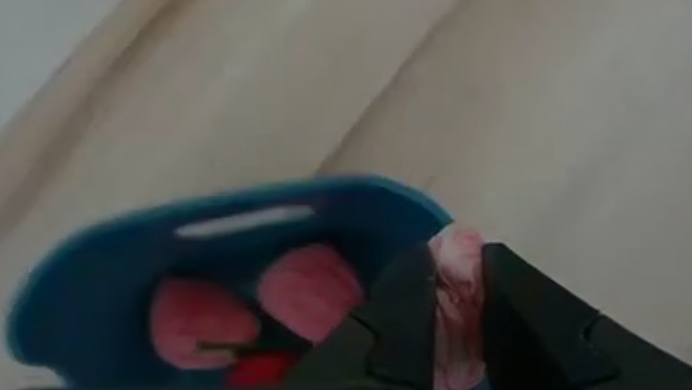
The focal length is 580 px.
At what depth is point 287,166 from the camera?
19.2 cm

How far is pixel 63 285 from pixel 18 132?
9.0 centimetres

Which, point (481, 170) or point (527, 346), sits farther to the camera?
point (481, 170)

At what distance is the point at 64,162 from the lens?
198 millimetres

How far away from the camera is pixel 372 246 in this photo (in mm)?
160

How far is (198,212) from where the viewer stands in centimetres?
14.4

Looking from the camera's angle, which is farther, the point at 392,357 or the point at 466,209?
the point at 466,209

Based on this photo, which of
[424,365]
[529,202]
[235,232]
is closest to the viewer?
[424,365]

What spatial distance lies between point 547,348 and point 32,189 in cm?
18.3

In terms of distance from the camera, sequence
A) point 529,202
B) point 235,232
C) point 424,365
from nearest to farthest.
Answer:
point 424,365 < point 235,232 < point 529,202

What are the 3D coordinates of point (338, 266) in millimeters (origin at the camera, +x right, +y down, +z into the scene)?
(-2, 20, 165)

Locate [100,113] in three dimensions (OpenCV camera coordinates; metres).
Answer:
(-0.081, -0.028, 0.200)

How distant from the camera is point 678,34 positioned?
0.612ft

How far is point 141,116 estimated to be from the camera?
19.9 cm

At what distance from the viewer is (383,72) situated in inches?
7.62

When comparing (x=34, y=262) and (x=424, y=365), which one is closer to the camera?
(x=424, y=365)

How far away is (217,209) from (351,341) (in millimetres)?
84

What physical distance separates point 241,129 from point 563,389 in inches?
5.99

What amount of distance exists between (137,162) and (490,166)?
0.380 feet

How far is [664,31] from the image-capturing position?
187 mm

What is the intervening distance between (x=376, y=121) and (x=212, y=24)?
6.6 cm

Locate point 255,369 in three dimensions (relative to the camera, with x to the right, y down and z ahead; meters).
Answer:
(-0.025, 0.049, 0.168)

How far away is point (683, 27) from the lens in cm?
18.7
